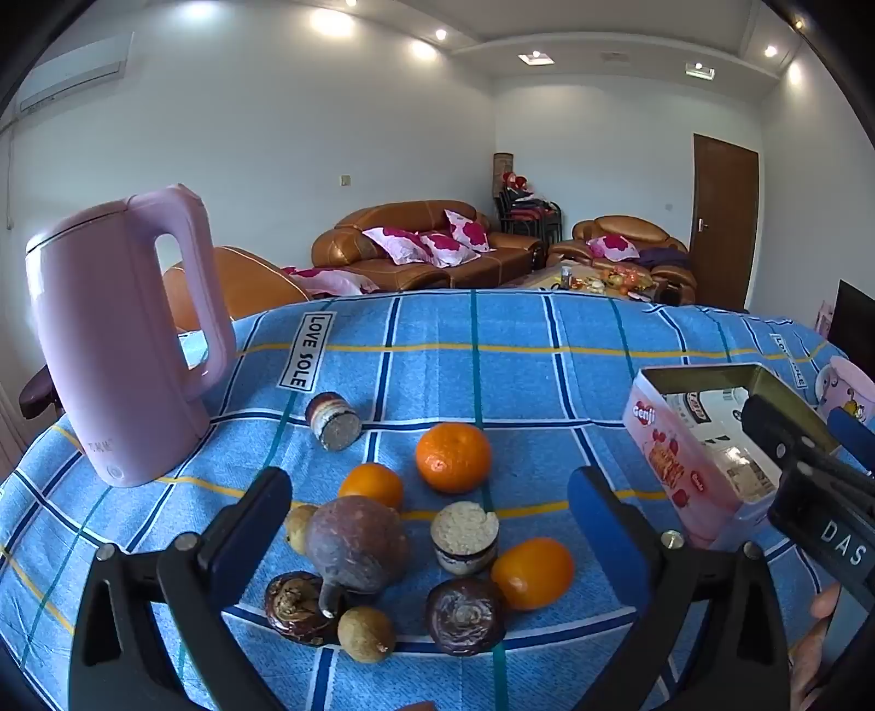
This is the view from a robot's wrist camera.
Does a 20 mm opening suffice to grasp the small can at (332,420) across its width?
No.
